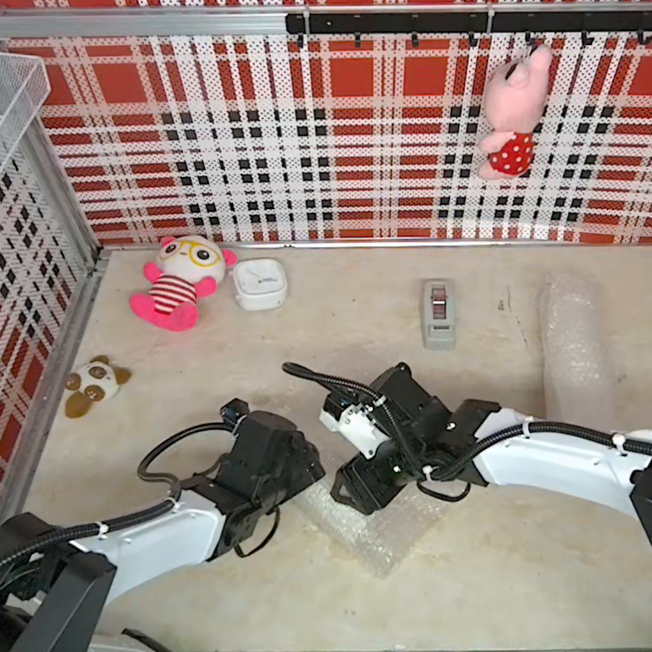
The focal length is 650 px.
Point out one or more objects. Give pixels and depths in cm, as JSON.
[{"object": "brown white plush dog", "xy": [97, 379], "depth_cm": 101.4}, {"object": "white alarm clock", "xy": [260, 283], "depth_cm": 114.2}, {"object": "pink striped plush doll", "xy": [187, 269], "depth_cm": 111.8}]
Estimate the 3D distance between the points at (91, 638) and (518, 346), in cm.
79.7
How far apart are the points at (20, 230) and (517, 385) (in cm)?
85.0
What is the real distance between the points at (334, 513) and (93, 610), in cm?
43.1
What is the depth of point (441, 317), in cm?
109.2
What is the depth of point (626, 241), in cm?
126.7
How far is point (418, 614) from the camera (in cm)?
82.9
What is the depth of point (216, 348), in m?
1.095
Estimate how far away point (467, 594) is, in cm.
85.2
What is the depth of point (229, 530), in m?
0.656
